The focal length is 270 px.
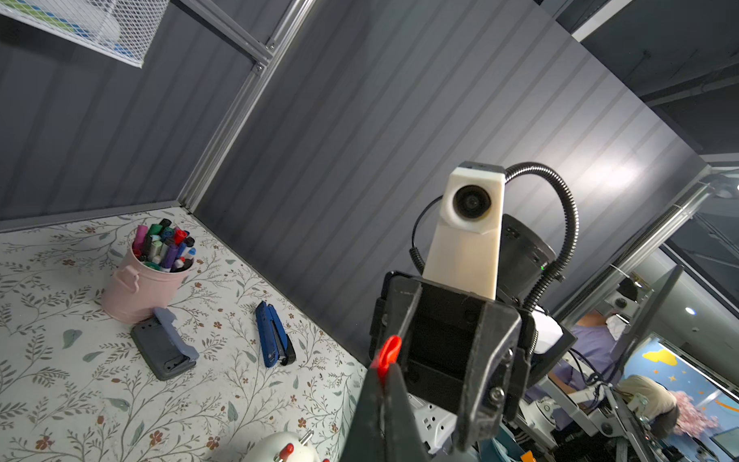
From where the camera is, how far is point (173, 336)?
0.45 metres

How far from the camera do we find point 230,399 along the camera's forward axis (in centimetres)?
48.5

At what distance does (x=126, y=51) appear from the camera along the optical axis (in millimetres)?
342

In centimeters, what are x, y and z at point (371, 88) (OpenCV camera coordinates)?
(0.6, -35.0, 70.6)

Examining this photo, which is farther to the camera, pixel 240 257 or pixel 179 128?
pixel 240 257

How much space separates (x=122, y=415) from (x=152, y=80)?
52.7 cm

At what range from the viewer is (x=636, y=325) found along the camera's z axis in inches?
22.39

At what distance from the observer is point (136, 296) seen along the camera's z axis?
1.468 feet

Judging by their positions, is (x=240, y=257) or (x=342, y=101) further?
(x=240, y=257)

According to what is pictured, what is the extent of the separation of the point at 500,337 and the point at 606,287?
763mm

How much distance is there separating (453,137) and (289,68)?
18.53 inches

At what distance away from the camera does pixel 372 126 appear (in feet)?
2.37

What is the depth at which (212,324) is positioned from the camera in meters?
0.57

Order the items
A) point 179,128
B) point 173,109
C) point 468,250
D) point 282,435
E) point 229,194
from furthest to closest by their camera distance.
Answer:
point 229,194 > point 179,128 > point 173,109 > point 282,435 > point 468,250

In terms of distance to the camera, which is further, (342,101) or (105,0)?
(342,101)

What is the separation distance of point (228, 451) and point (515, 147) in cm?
81.9

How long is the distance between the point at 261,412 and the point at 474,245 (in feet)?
1.70

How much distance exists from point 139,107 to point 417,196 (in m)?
0.63

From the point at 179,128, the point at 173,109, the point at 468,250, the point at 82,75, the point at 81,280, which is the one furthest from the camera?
the point at 179,128

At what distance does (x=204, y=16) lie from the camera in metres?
0.50

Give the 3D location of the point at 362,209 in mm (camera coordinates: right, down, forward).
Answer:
(-19, -56, 769)

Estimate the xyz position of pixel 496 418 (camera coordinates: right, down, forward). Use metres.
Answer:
(0.066, 0.091, 0.142)

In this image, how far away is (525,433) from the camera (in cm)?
120.2
